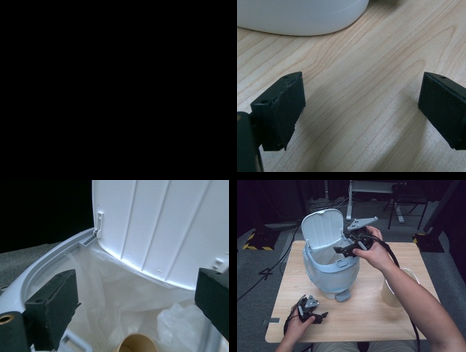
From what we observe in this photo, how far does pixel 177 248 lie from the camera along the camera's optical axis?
167 mm

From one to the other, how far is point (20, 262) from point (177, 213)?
1.427 metres

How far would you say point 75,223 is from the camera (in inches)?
53.77

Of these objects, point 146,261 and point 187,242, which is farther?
point 146,261

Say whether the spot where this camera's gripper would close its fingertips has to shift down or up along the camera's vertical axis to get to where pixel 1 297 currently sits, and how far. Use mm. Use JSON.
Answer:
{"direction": "down", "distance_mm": 21}

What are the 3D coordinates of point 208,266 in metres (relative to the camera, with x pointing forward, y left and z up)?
(0.156, -0.097, 0.000)

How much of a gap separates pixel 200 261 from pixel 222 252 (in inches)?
0.84

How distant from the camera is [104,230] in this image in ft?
0.673

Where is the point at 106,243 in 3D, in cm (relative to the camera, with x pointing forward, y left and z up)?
(21.3, 1.1, 3.1)

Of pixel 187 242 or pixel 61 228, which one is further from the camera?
pixel 61 228

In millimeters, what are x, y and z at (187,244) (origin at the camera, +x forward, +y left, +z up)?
(158, -77, 23)

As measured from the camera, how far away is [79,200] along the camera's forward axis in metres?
1.247

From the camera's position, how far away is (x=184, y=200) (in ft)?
0.468

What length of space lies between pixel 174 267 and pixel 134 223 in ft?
0.227

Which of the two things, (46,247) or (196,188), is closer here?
(196,188)

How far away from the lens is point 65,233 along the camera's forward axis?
1.395 m

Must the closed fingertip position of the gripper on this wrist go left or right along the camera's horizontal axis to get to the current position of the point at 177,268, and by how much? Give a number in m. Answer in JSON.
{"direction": "right", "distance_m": 0.057}

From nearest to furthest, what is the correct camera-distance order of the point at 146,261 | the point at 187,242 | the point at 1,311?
1. the point at 1,311
2. the point at 187,242
3. the point at 146,261

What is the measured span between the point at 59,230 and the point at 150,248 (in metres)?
1.307

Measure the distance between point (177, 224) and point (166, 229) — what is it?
13 mm

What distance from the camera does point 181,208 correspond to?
14.7 centimetres

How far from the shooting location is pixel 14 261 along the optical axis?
4.336 feet

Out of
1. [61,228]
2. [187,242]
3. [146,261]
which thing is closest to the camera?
[187,242]

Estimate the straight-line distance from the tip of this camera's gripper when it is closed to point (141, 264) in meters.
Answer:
0.090

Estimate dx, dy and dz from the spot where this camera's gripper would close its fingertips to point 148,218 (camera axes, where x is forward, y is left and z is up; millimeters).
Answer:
(58, -22, 58)

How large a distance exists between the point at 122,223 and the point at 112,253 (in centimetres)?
4.5

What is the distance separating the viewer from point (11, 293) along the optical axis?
142 millimetres
